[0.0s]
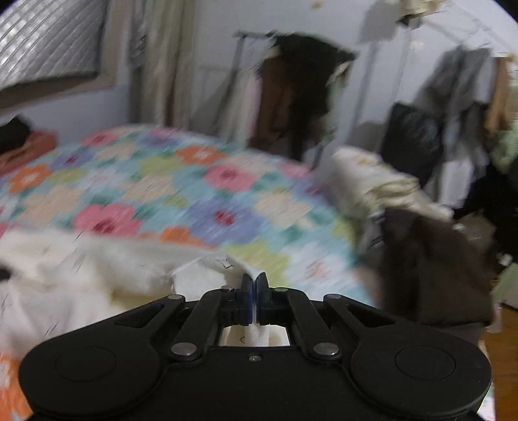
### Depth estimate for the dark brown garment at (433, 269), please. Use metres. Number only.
0.343

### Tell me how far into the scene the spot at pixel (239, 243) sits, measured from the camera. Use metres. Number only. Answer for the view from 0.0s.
0.436

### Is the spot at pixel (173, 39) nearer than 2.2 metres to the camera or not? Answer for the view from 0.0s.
yes

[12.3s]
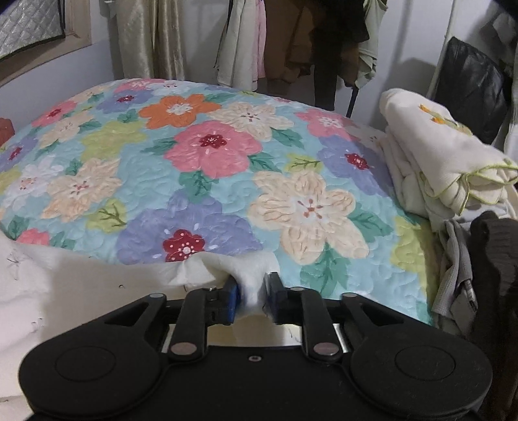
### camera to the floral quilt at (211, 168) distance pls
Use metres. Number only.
0.337

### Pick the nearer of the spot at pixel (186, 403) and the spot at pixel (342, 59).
spot at pixel (186, 403)

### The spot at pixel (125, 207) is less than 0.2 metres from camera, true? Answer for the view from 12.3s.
no

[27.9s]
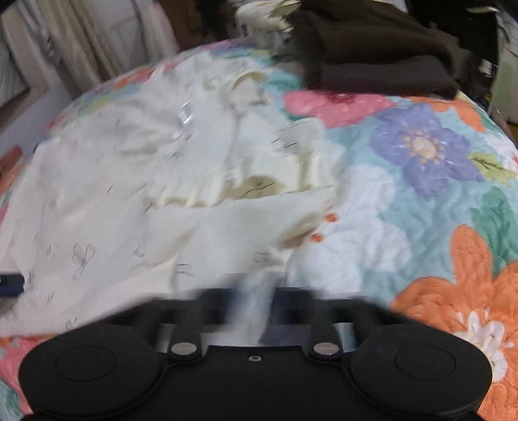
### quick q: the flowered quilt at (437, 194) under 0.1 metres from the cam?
no

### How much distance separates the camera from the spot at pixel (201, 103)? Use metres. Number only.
0.329

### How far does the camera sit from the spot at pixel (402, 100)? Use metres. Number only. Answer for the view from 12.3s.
0.345

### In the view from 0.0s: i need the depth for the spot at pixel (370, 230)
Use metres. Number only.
0.492

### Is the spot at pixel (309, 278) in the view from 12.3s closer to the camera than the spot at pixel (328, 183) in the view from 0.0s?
yes

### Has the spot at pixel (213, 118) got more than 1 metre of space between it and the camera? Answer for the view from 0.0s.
yes

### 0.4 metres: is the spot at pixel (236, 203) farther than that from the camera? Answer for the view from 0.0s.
yes

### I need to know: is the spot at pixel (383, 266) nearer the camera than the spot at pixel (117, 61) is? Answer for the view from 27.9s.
yes

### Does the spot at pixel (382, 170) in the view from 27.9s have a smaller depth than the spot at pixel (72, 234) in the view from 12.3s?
yes

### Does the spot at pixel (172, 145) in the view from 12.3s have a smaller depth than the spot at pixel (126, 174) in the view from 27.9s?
no

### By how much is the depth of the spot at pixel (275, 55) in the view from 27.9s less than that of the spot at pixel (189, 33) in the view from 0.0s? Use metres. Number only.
0.664

